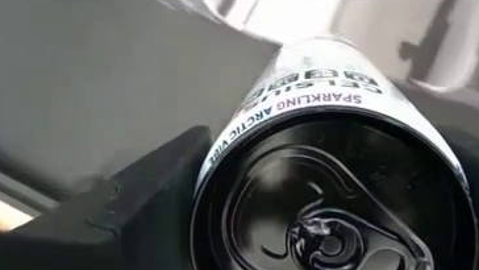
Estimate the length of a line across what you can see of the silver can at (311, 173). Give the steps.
True size ≈ 5.3 cm
Edges: (199, 173), (463, 173)
Size in pixels = 463 - 199 = 264 px
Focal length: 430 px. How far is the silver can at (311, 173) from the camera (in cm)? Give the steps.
Distance from the camera = focal length × true size / size in pixels = 430 × 5.3 / 264 = 8.6 cm
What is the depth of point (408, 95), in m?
0.351
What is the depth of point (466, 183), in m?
0.083
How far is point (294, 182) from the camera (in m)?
0.086
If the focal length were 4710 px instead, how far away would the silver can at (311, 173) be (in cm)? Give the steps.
Distance from the camera = focal length × true size / size in pixels = 4710 × 5.3 / 264 = 94.6 cm
